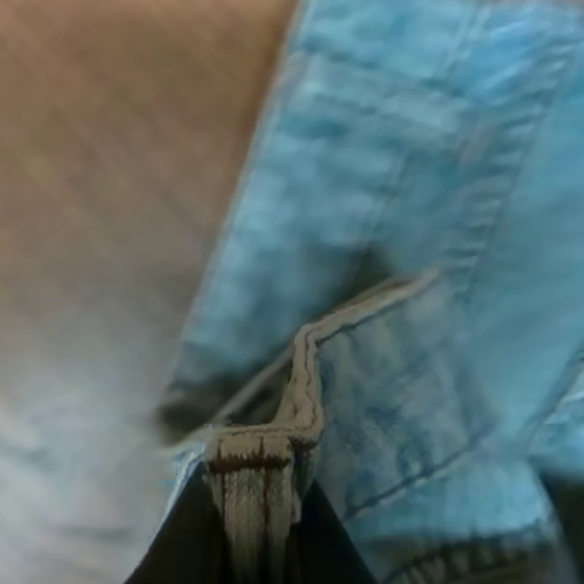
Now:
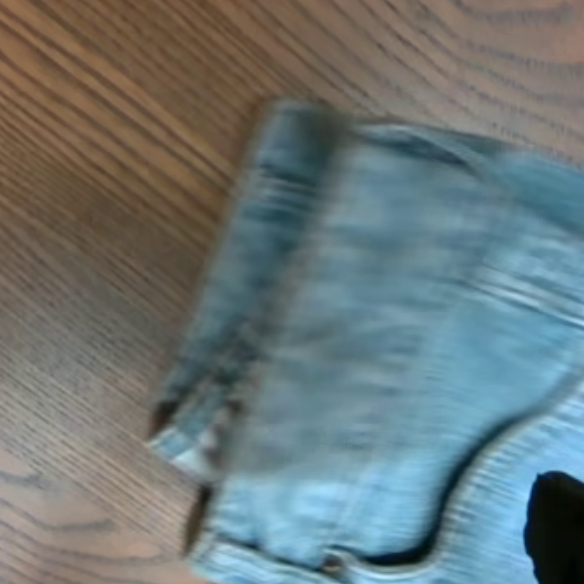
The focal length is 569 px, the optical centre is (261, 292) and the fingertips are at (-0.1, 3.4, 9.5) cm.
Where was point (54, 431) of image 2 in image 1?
[76, 394]
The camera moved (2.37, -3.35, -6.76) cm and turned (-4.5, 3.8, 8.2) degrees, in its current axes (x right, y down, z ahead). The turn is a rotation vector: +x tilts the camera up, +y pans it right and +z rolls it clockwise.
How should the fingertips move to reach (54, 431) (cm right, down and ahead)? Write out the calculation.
Match in image 1: (76, 394)
Lens distortion: small
Corrected for the turn = (76, 394) rotated by (4.5, -3.8, -8.2) degrees = (50, 379)
Shift in y = 379 − 431 = -52 px
Pixels from centre = 379 − 292 = 87 px
Depth = (focal length × move down − pixels from centre × move ahead) / shift = (569 × (-3.35) − 87 × (-6.76)) / (-52) = (-1906.15 − (-588.12)) / (-52) = -1318.03 / (-52) = 25.3 cm
Right of the camera = (x − centre x) × depth / focal length = (54 − 261) × 25.3 / 569 = -9.2 cm
Down from the camera = (y − centre y) × depth / focal length = (431 − 292) × 25.3 / 569 = 6.2 cm
From the fingertips = (right, down, depth) − fingertips = (-9.2, 6.2, 25.3) − (-0.1, 3.4, 9.5) = (-9.1, 2.8, 15.8) cm
Between the fingers? no
